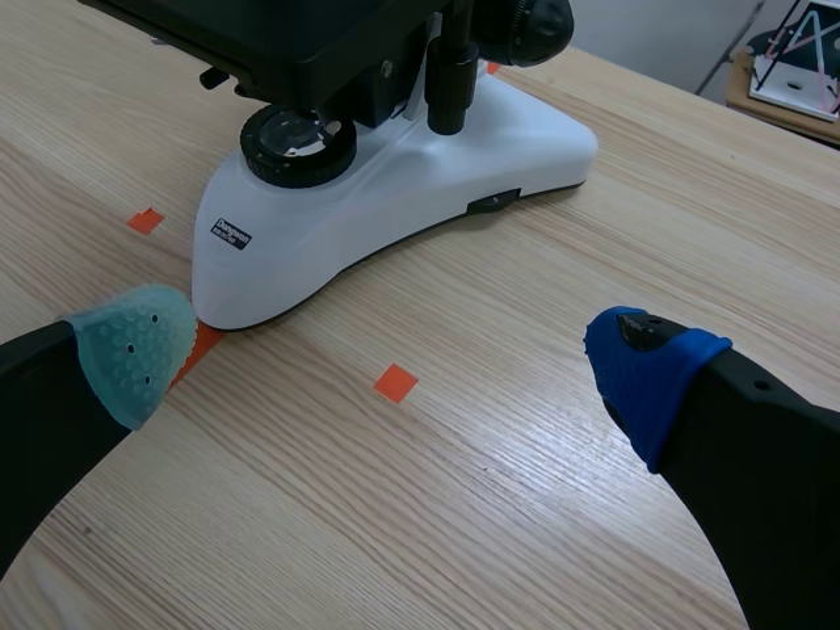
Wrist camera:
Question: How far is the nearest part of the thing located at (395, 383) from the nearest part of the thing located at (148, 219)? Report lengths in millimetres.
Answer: 197

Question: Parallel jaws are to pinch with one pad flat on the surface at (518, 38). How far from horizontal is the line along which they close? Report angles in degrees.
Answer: 6

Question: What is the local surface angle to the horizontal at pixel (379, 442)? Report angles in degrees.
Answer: 0

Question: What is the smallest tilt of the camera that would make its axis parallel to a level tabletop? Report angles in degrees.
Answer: 59

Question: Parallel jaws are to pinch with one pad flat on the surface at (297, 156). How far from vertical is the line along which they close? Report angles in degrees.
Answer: 5

